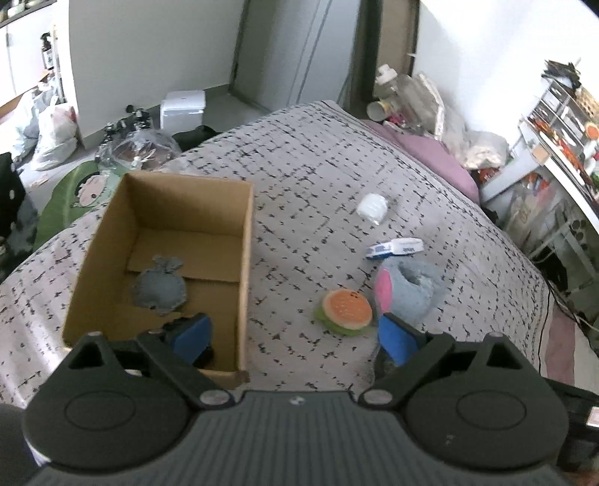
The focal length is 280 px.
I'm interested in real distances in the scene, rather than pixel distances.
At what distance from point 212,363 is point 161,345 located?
0.192 metres

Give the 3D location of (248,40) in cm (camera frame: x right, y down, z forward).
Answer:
(-25.5, -111.6, 116.7)

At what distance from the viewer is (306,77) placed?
1.130 meters

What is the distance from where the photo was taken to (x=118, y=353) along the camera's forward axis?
0.074 m

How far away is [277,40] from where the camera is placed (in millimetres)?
1079

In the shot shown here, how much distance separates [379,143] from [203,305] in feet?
1.569

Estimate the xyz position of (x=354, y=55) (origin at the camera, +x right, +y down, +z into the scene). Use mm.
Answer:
(150, -507, 588)

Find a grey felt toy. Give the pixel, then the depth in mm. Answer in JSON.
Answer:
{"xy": [161, 290], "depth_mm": 273}

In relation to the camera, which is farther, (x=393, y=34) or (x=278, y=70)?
(x=278, y=70)

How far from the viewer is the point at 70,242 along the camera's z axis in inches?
10.95

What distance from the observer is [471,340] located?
0.332 m

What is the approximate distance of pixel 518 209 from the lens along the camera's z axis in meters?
0.707

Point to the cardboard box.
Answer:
(245, 262)

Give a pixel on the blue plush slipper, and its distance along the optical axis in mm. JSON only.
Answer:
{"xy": [410, 284], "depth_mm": 287}

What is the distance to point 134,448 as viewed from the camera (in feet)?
0.124

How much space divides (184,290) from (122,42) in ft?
3.817

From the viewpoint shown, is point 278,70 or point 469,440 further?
point 278,70

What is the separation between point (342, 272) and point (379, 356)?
12.4 centimetres

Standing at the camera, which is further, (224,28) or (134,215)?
(224,28)

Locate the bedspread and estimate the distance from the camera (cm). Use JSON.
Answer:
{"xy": [318, 187], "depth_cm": 44.3}

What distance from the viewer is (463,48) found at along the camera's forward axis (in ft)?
2.114
